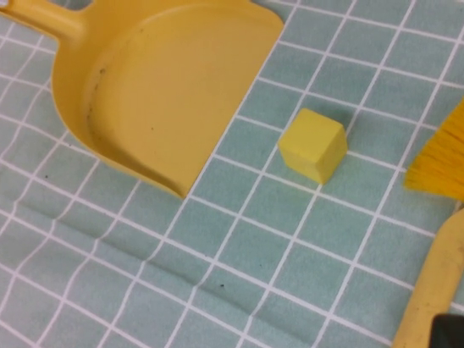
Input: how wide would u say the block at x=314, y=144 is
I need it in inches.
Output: 1.9
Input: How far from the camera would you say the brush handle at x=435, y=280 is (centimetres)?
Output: 31.5
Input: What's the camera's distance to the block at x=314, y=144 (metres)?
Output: 0.352
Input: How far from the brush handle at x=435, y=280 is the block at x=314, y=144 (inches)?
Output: 4.7
